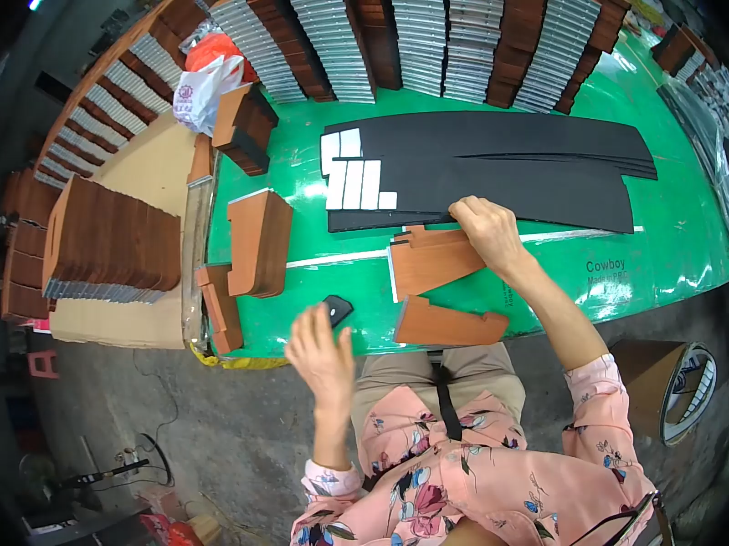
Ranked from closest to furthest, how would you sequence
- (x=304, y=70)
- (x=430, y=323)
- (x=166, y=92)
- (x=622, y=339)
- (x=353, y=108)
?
(x=430, y=323)
(x=304, y=70)
(x=353, y=108)
(x=166, y=92)
(x=622, y=339)

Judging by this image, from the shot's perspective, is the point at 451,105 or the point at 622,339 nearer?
the point at 451,105

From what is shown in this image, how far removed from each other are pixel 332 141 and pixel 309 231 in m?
0.171

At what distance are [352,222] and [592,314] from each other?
436 millimetres

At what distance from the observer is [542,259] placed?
384 mm

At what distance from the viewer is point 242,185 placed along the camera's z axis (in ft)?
1.677

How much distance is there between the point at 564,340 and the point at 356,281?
312mm

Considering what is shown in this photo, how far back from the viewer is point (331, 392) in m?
0.326

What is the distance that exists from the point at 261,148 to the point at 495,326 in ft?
1.707

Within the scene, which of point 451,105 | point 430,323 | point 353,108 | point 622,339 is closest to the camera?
point 430,323

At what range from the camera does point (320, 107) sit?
20.27 inches

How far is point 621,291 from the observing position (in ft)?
1.111

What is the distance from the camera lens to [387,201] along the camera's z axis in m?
0.419

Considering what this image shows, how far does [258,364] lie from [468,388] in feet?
2.733

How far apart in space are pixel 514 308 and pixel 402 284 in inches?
7.11

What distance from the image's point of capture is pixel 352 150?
17.72 inches

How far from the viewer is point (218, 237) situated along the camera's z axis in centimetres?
50.3

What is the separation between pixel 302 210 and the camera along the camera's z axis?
46.9cm

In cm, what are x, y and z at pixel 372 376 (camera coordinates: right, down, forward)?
(1.6, 21.0, 54.3)

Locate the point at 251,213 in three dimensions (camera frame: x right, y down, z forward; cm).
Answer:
(-16.9, -9.0, 38.8)

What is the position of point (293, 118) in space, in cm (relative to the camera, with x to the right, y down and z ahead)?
(-15.2, -33.4, 52.2)

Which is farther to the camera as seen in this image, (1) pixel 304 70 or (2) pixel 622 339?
(2) pixel 622 339

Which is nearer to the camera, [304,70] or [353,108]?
[304,70]
